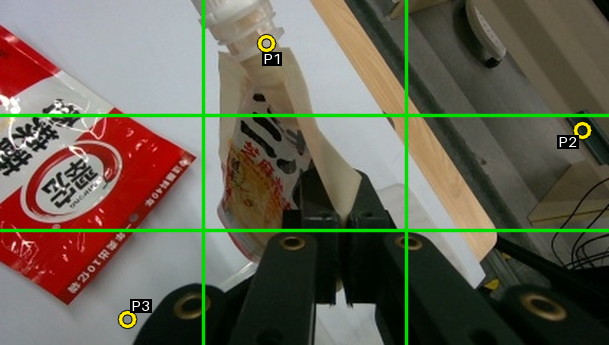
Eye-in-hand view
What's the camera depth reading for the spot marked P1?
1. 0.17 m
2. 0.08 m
2.

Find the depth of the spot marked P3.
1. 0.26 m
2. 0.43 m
1.

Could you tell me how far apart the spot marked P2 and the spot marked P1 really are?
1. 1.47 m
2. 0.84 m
1.

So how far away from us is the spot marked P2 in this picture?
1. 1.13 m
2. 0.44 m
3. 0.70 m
1.

